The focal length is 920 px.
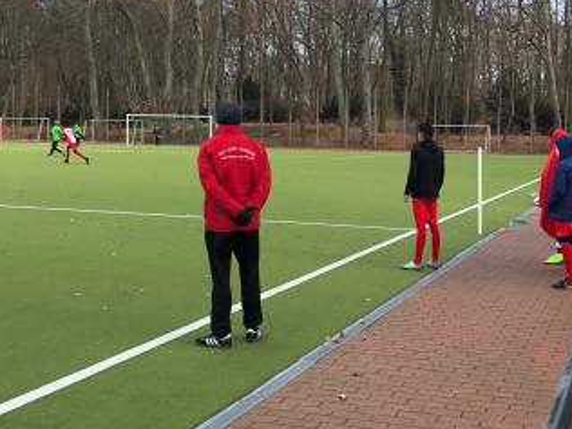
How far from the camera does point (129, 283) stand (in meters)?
10.2

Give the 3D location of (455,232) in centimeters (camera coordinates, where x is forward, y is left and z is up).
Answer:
(1519, -283, -30)

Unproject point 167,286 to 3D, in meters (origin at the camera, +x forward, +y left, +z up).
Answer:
(9.99, 1.26, -0.77)

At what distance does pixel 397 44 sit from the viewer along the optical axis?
68.8 metres

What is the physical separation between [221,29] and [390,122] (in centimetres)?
1441

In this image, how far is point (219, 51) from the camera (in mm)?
71233

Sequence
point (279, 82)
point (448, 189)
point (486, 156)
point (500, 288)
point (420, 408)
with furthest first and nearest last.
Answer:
point (279, 82), point (486, 156), point (448, 189), point (500, 288), point (420, 408)

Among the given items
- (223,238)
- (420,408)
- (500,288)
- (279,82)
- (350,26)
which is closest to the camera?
(420,408)

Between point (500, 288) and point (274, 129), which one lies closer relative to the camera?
point (500, 288)

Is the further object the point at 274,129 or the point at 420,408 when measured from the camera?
the point at 274,129

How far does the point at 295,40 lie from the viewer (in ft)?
231

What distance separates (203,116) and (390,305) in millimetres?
54901

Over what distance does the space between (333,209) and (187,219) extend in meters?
3.65

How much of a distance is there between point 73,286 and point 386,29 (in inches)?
2186

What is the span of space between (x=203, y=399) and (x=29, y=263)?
20.1 feet

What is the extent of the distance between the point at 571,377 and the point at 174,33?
69676 mm

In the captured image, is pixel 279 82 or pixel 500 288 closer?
pixel 500 288

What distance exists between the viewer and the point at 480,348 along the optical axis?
23.8ft

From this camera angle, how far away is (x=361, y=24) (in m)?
60.8

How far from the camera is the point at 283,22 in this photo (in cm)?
6798

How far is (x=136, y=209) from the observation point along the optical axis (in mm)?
18431

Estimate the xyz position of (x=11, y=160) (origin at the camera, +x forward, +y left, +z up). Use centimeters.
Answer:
(3743, 1080, 217)

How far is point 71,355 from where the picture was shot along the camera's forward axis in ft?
23.3
